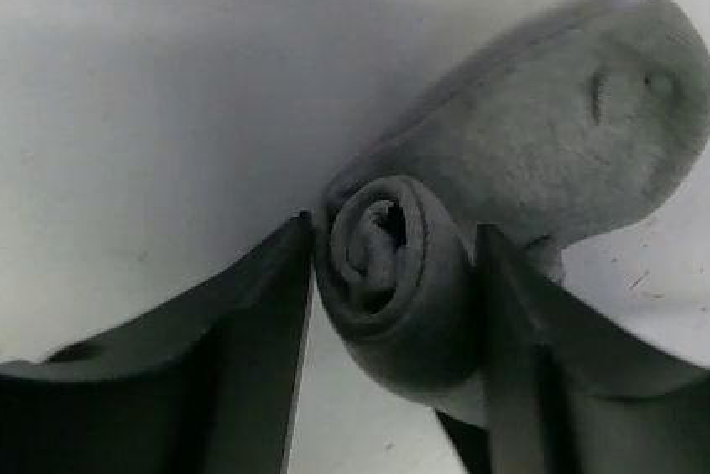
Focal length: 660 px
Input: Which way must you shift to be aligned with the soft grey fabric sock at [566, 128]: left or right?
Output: Right.
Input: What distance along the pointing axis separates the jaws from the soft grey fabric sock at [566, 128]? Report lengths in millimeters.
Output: 29 millimeters.
